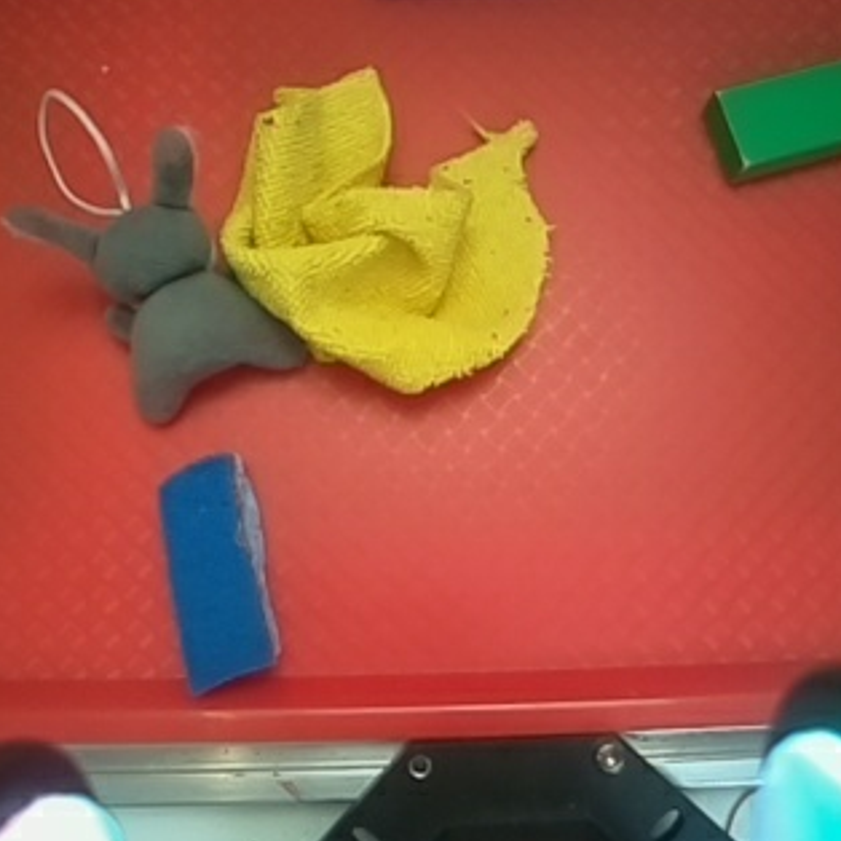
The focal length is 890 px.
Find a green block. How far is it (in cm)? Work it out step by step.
Pixel: (807, 113)
Edges: (792, 73), (814, 162)
Span in the image = sqrt((814 - 792)**2 + (162 - 73)**2) = 92 px
Physical span ~ 3.3 cm
Distance = focal length * physical span / span in the image = 890 * 3.3 / 92 = 31.9 cm
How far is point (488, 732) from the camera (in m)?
0.286
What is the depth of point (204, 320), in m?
0.282
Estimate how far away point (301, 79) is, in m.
0.320
